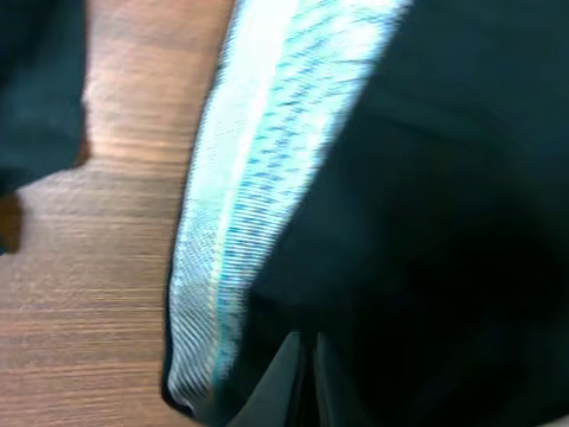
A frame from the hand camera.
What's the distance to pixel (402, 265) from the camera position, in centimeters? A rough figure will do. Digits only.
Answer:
18
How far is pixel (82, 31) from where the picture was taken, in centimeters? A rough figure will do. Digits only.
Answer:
14
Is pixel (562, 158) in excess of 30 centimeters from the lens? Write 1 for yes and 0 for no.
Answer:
0
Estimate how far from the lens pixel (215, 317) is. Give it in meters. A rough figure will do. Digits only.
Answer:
0.17
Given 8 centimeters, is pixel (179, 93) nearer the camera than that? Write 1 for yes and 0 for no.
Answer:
0
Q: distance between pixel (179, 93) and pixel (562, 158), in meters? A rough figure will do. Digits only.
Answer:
0.18
